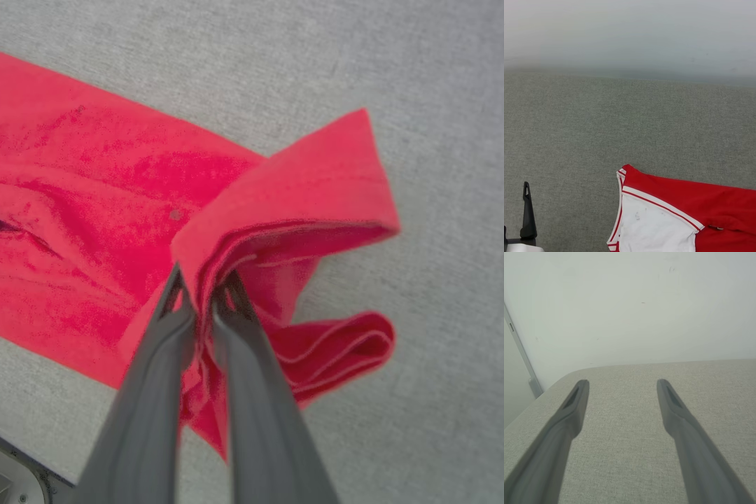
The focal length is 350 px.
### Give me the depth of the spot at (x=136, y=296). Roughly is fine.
About 16 centimetres

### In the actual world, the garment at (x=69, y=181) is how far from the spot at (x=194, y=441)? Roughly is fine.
About 15 centimetres

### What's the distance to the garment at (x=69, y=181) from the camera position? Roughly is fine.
About 17 centimetres

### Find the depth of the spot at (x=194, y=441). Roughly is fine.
About 17 centimetres

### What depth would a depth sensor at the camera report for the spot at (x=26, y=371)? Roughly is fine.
About 18 centimetres

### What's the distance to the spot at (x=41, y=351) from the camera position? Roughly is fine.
About 17 centimetres

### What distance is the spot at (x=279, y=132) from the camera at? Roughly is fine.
About 18 centimetres

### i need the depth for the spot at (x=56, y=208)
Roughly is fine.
About 16 centimetres

